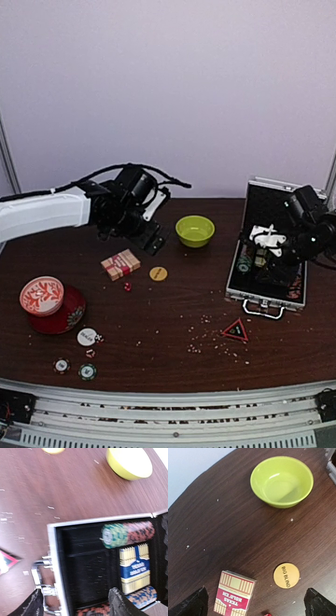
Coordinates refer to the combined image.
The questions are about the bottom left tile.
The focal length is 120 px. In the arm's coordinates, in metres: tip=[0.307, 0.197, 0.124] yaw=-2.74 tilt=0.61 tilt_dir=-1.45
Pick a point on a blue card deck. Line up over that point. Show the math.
Blue card deck: pixel (134, 568)
Going straight down, the gripper lands at: (66, 576)
Gap right in the image ≈ 0.129 m
Gap up in the image ≈ 0.000 m
Image right, in the arm's axes = (cos(yaw), sin(yaw)) = (cos(-2.74), sin(-2.74)) = (-0.920, -0.391)
Image up, in the arm's axes = (-sin(yaw), cos(yaw)) = (0.391, -0.920)
Move = gap right × image right + gap up × image up = 0.129 × (-0.920, -0.391) + 0.000 × (0.391, -0.920) = (-0.119, -0.050) m
Goal = tip + move = (0.307, 0.197) + (-0.119, -0.050) = (0.188, 0.147) m
Length of the move = √((-0.119)² + (-0.050)²) = 0.129 m
Lined up before moving (within 0.02 m)? 0.129 ≥ 0.02, so no
